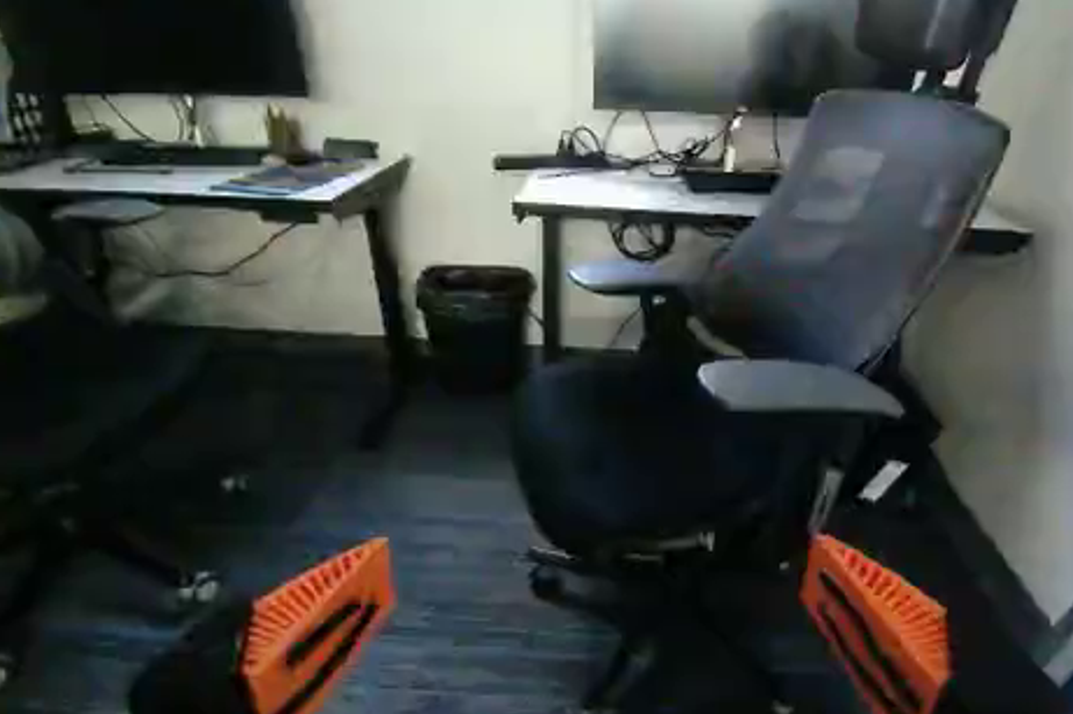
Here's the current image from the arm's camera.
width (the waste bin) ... 1 foot
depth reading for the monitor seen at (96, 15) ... 5 feet
